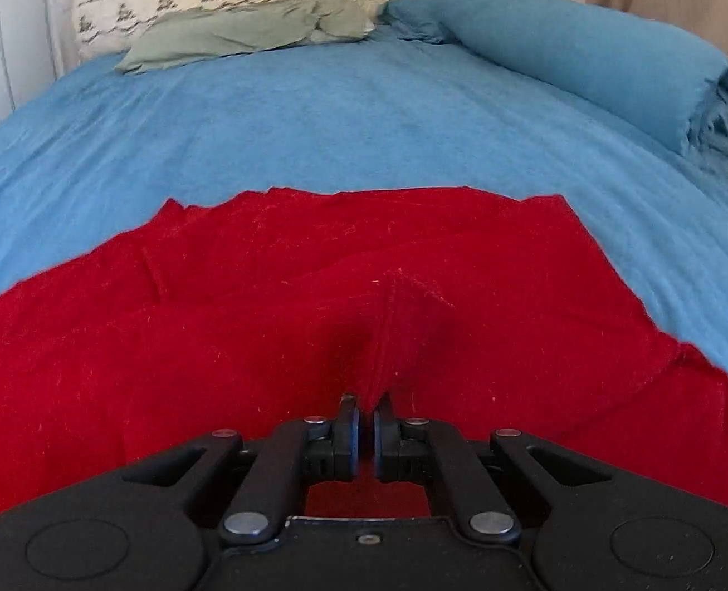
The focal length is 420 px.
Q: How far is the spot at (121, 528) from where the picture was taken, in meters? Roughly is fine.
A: ~0.05 m.
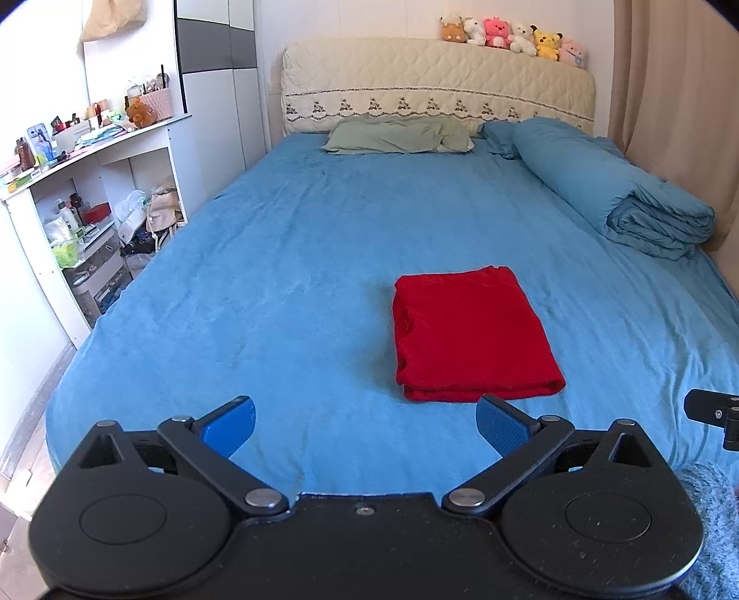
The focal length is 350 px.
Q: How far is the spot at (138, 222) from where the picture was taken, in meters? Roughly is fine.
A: ~1.13 m.
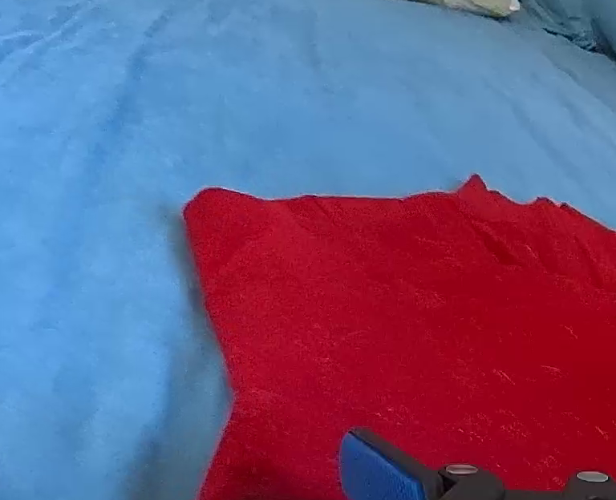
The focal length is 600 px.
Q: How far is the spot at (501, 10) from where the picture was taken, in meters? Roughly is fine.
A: ~1.09 m.
